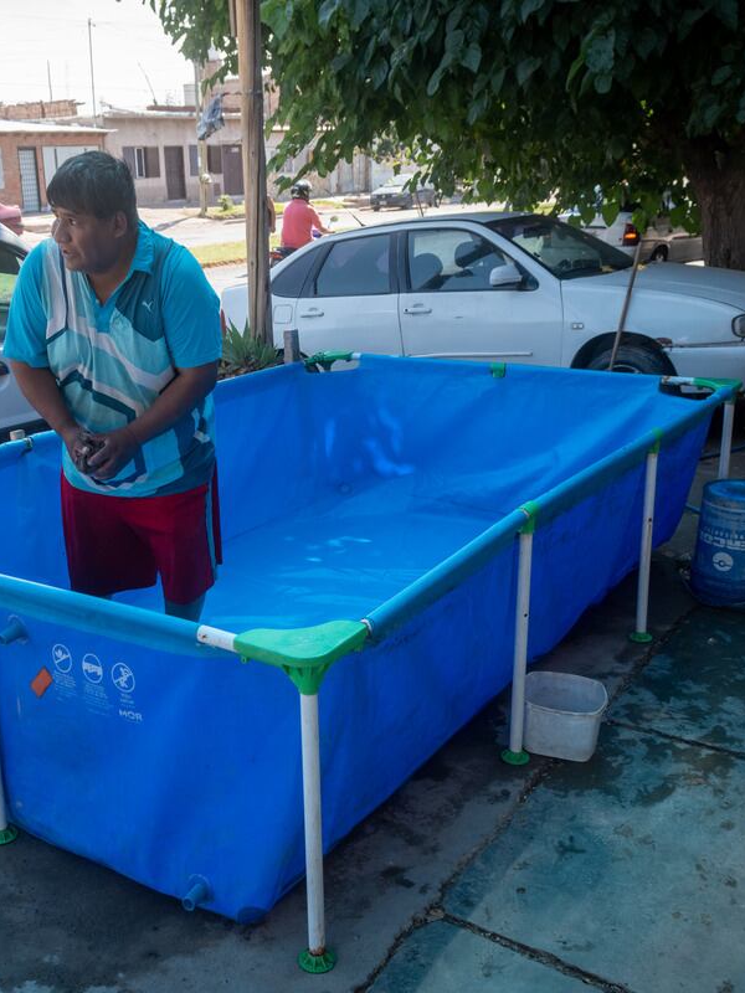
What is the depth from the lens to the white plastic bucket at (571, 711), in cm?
361.7
